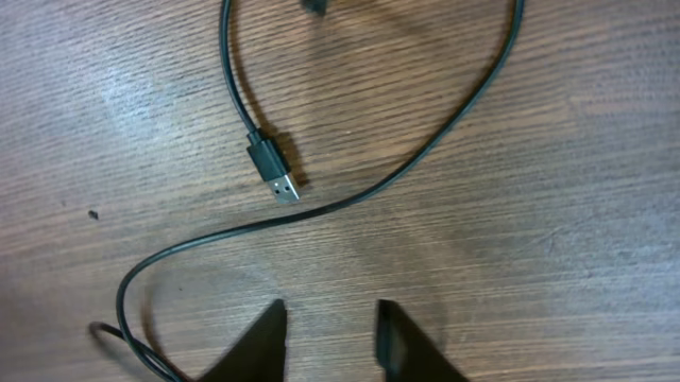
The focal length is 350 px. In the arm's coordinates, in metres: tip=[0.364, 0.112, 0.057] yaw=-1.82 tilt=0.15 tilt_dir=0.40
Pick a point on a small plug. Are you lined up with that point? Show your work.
Small plug: at (268, 158)
Where the gripper would land: (350, 220)
Error right in the image ≈ -0.034 m
Error up in the image ≈ 0.031 m
Image right, in the arm's axes = (cos(yaw), sin(yaw)) = (cos(-1.82), sin(-1.82)) = (-0.247, -0.969)
Image up, in the arm's axes = (-sin(yaw), cos(yaw)) = (0.969, -0.247)
Move = error right × image right + error up × image up = -0.034 × (-0.247, -0.969) + 0.031 × (0.969, -0.247) = (0.038, 0.025) m
Target = tip + move = (0.364, 0.112) + (0.038, 0.025) = (0.402, 0.137) m
Distance to move = √(0.038² + 0.025²) = 0.045 m
Lined up (within 0.02 m)? 0.045 ≥ 0.02, so no
